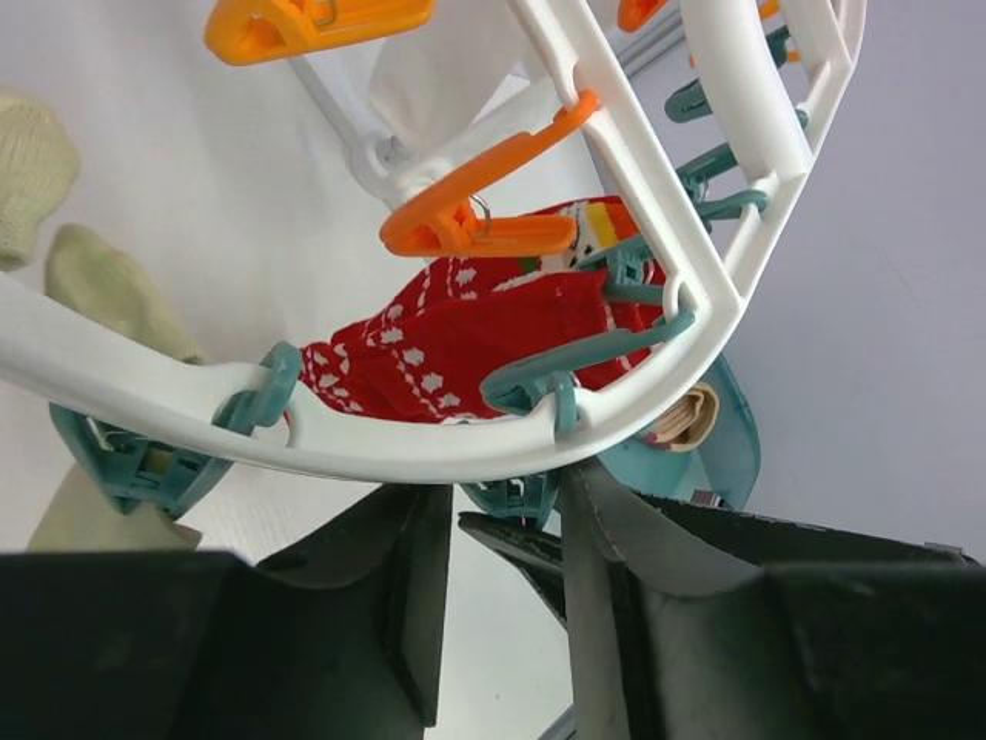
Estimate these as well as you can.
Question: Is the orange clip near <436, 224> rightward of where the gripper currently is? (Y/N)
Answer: N

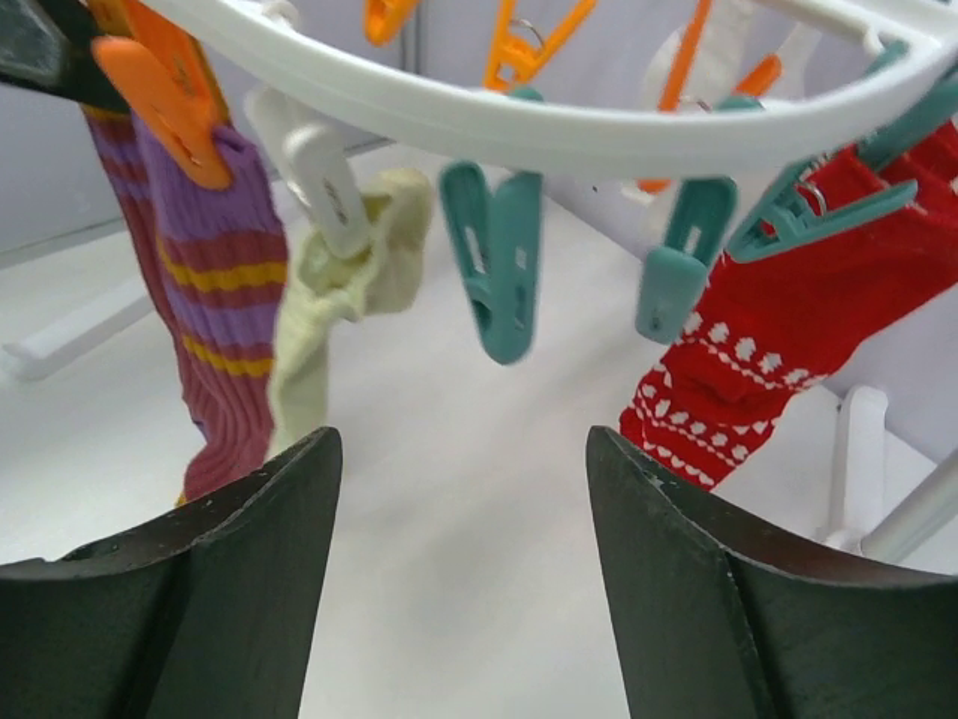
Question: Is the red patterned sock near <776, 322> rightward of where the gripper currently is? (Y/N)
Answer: Y

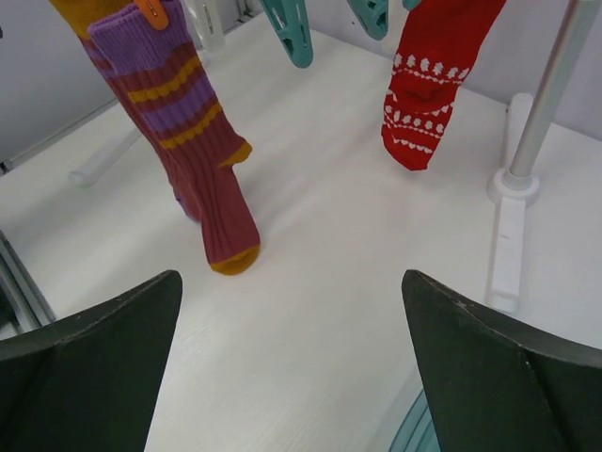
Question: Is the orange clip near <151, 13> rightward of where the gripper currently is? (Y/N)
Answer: N

